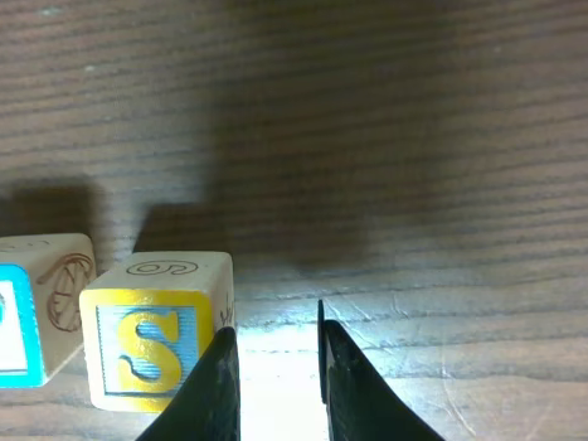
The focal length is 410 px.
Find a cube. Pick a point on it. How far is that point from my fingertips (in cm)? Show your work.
Where the fingertips would meet: at (269, 362), depth ~ 9.5 cm
Cube: at (158, 303), depth ~ 8.9 cm
Ahead = object depth - fingertip depth = 8.9 - 9.5 = -0.6 cm
Right of the fingertips ~ -2.4 cm
Down from the fingertips ~ -1.5 cm
Straight-line distance = sqrt(ahead**2 + right**2 + down**2) = sqrt((-0.6)**2 + (-2.4)**2 + (-1.5)**2) = 2.9 cm
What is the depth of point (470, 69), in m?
0.105
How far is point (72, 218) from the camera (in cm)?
11.9
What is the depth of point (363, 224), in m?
0.114
